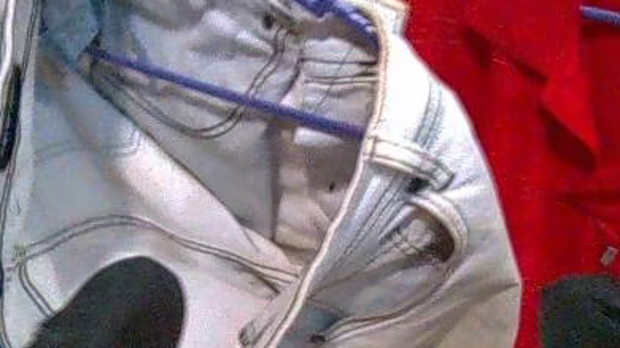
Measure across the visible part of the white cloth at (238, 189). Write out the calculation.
True size ~ 31.3 cm
Endpoints: (3, 62), (512, 337)
Size in pixels = sqrt((512 - 3)**2 + (337 - 62)**2) = 579 px
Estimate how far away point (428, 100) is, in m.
0.272
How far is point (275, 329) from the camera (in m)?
0.297
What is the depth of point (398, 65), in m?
0.267
